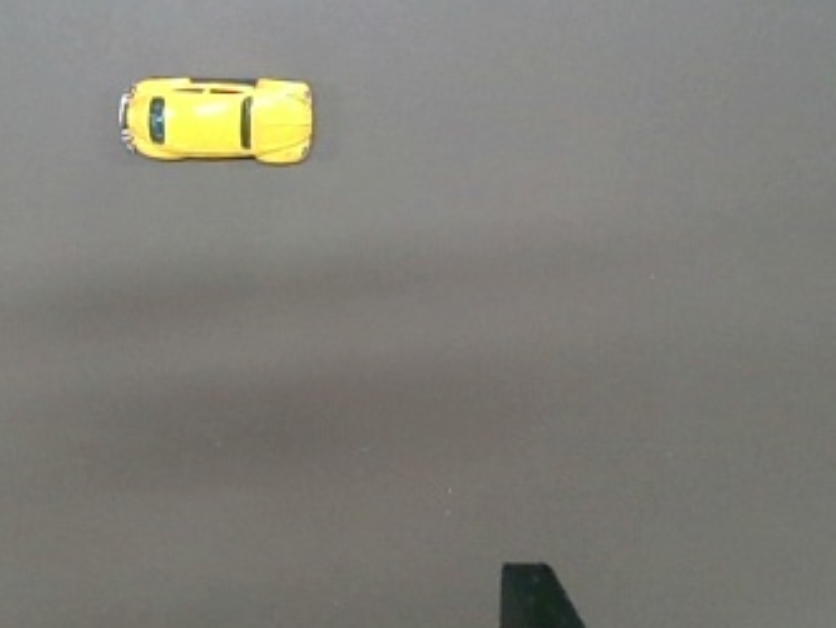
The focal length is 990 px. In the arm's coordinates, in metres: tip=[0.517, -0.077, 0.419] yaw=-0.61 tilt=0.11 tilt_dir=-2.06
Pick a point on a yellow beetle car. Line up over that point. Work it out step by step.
Yellow beetle car: pixel (171, 120)
Where the gripper would land: (249, 169)
Gap right in the image ≈ -0.042 m
Gap up in the image ≈ 0.034 m
Image right, in the arm's axes = (cos(yaw), sin(yaw)) = (cos(-0.61), sin(-0.61)) = (0.820, -0.573)
Image up, in the arm's axes = (-sin(yaw), cos(yaw)) = (0.573, 0.820)
Move = gap right · image right + gap up · image up = -0.042 · (0.820, -0.573) + 0.034 · (0.573, 0.820) = (-0.015, 0.052) m
New position = tip + move = (0.517, -0.077) + (-0.015, 0.052) = (0.502, -0.025) m
Distance to move = √((-0.015)² + 0.052²) = 0.054 m
Lined up before the move (within 0.02 m)? 0.054 ≥ 0.02, so no
